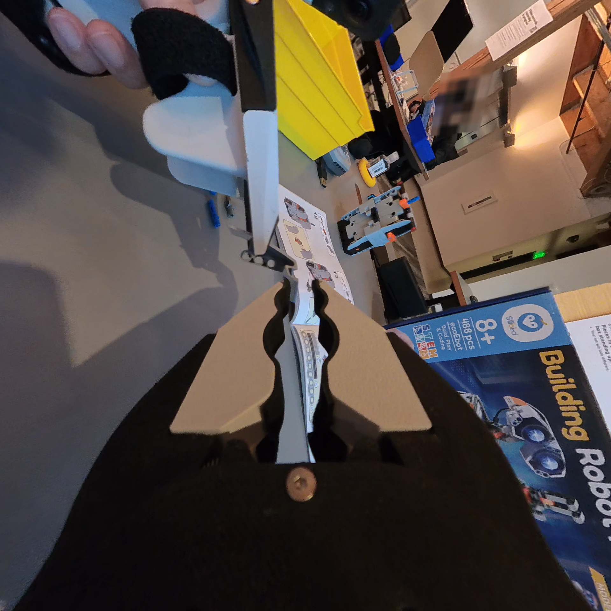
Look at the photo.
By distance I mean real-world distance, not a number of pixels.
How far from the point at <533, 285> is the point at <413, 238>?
198.3 cm

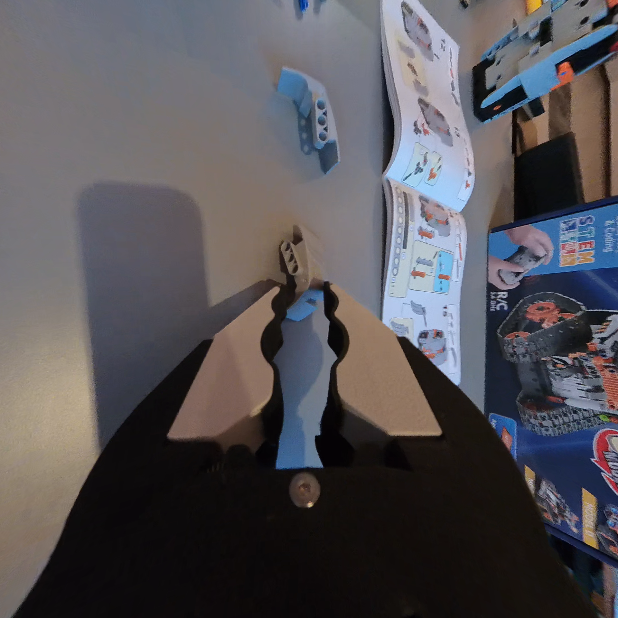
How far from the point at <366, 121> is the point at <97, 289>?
21.4 cm

